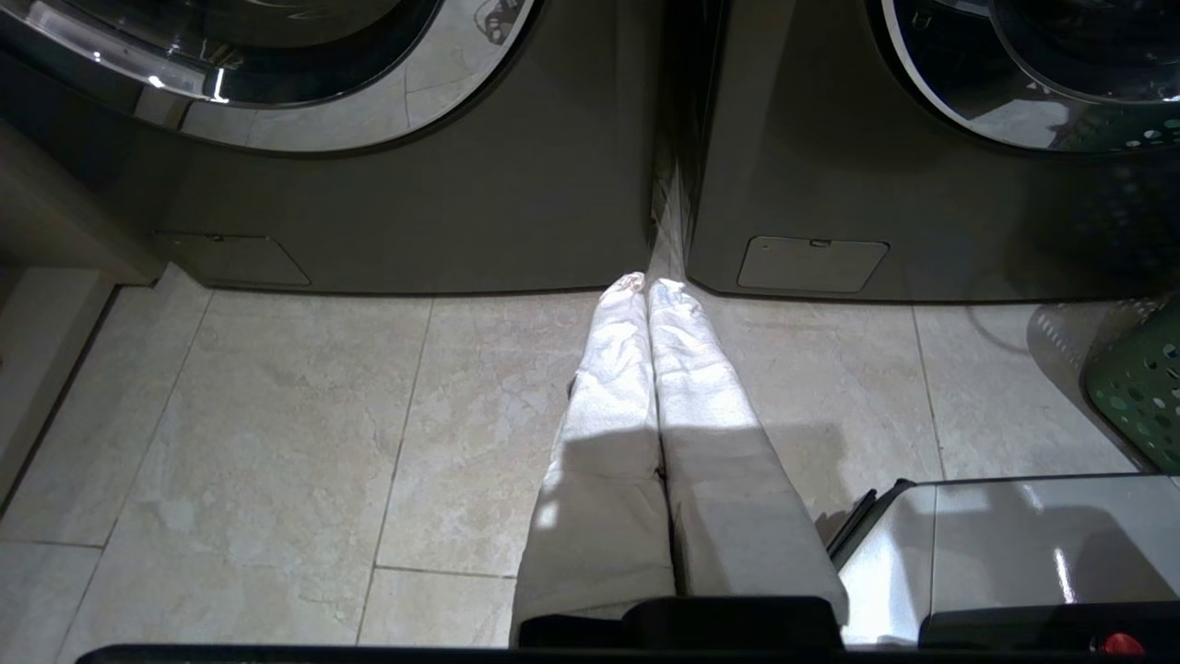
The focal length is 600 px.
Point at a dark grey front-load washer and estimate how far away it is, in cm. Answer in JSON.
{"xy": [337, 146], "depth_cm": 59.7}
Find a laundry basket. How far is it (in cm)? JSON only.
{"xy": [1132, 372], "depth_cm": 67.9}
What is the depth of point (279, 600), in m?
0.70
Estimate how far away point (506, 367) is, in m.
0.83
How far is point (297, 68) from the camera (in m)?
0.54
